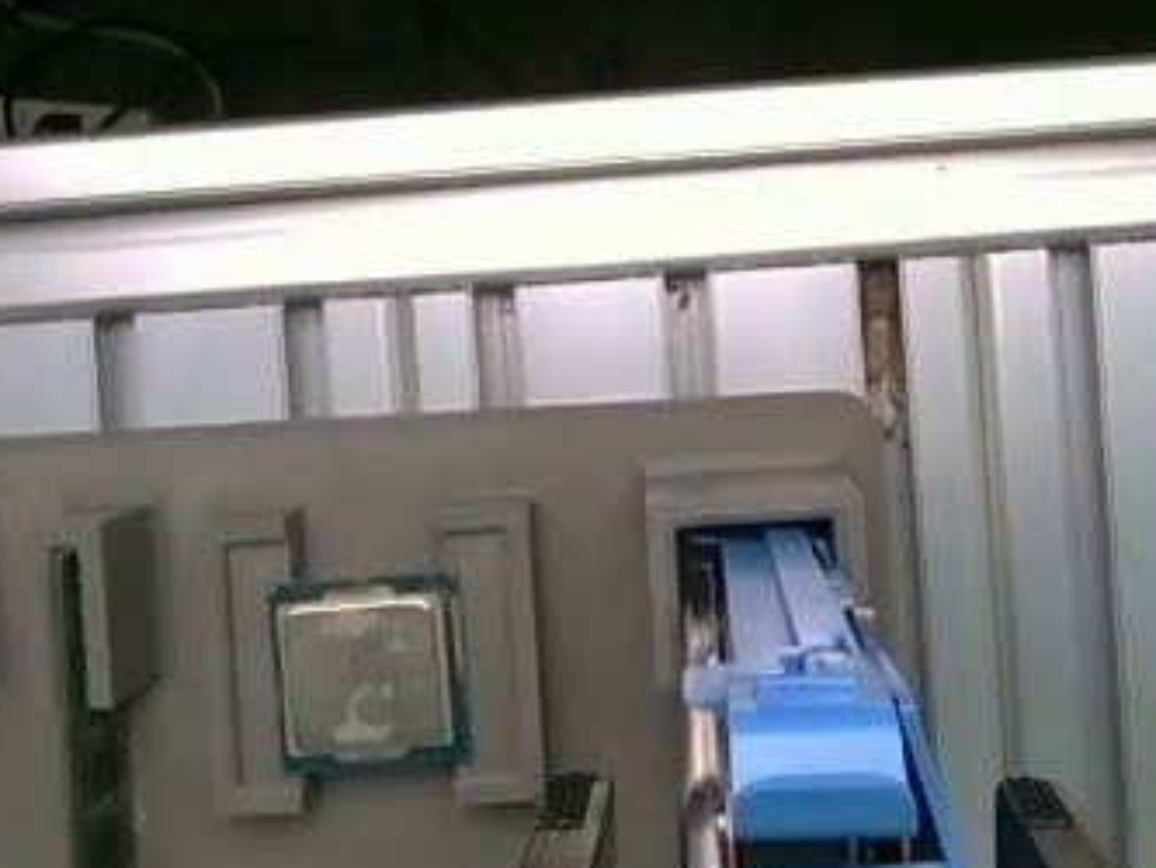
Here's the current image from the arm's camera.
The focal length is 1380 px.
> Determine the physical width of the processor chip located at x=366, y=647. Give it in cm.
I'd put it at 3.5cm.
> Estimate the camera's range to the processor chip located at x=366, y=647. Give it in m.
Maybe 0.265m.
